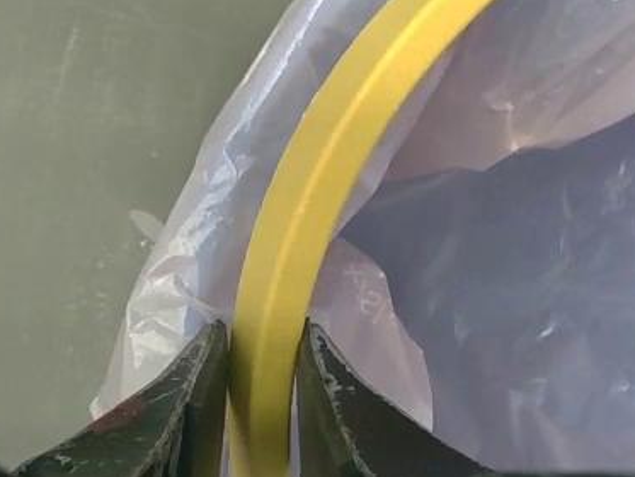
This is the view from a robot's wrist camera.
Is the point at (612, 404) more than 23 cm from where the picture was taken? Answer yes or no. yes
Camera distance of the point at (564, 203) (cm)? 32.3 cm
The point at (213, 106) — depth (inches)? 16.0 in
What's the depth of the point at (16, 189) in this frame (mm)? 385 mm
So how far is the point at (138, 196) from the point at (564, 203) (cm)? 24.2 cm
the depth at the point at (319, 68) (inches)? 6.2 in
